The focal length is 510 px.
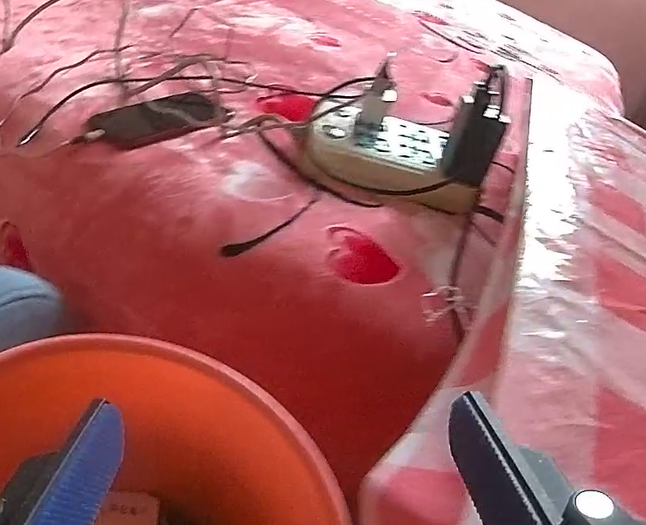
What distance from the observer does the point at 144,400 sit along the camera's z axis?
24.7 cm

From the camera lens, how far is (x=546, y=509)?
7.3 centimetres

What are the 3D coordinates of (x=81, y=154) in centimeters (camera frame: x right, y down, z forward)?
(-20.1, -9.2, 38.3)

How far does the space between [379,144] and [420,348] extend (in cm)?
21.8

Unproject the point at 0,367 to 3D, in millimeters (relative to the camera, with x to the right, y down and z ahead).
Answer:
(-150, 49, 198)

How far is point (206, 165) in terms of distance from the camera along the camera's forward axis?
1.316ft

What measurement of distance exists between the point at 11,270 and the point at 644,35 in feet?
9.29

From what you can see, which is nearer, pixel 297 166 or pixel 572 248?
pixel 572 248

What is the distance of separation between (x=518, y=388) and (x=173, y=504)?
0.27m

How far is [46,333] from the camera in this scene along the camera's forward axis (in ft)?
1.00

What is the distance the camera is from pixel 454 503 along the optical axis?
160mm

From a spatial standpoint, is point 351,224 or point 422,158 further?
point 422,158

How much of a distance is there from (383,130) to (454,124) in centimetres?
7.6

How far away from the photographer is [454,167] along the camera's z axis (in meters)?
0.42

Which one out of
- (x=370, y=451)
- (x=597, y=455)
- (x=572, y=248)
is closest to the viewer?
(x=597, y=455)

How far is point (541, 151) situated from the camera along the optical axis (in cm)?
36.0

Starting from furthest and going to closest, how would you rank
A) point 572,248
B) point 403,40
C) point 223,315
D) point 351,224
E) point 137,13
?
point 403,40 > point 137,13 > point 351,224 > point 223,315 > point 572,248

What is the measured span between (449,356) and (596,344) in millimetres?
99

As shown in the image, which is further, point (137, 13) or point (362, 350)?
point (137, 13)

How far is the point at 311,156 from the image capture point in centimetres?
43.2

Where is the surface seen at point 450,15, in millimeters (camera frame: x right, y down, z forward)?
(307, -578, 1058)

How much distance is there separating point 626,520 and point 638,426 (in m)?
0.14

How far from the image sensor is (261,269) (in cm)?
32.7
